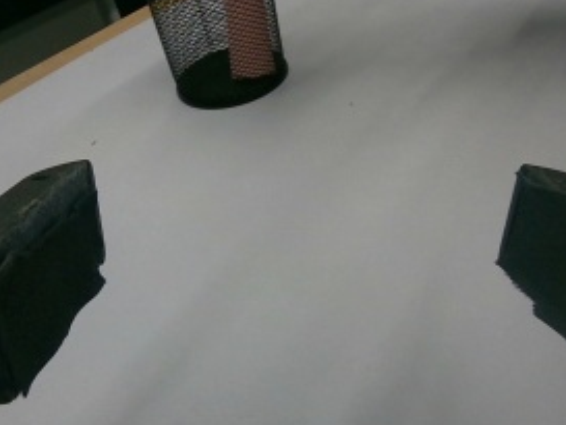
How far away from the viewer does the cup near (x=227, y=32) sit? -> Roughly 28.1 centimetres
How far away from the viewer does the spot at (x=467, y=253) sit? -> Roughly 18.6 centimetres
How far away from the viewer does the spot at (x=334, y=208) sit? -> Roughly 21.8 centimetres
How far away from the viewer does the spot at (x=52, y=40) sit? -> Roughly 163.1 centimetres
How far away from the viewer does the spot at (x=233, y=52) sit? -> Roughly 29.1 centimetres
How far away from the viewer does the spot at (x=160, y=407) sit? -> Roughly 15.8 centimetres
